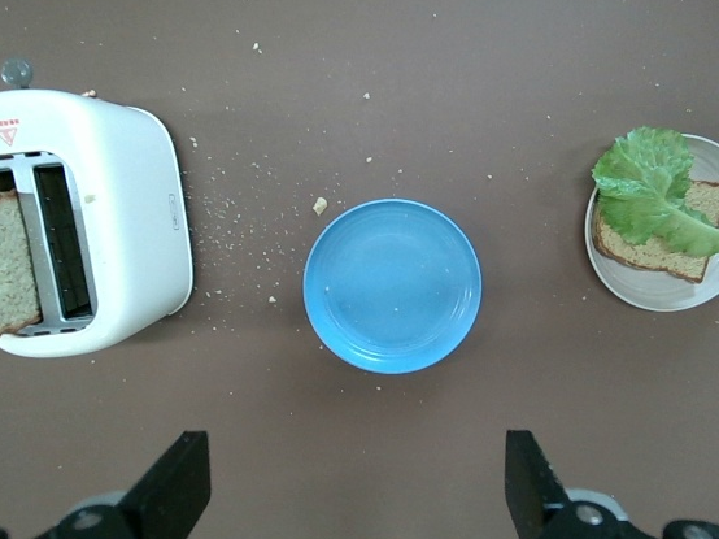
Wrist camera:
1. Distance, please: fingertips to the blue plate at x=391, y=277.
around 41.4 centimetres
2. Need to align with the bread slice at x=4, y=291: what's my horizontal and vertical correction?
28.8 centimetres left / 1.2 centimetres up
3. What 3D move, in the hand's own frame, puts the fingertips on the white toaster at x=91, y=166?
23.1 centimetres left / 10.9 centimetres up / 24.6 centimetres forward
4. find the forward offset of the bread slice at x=4, y=291 from the fingertips along the tool axis
around 22.2 centimetres
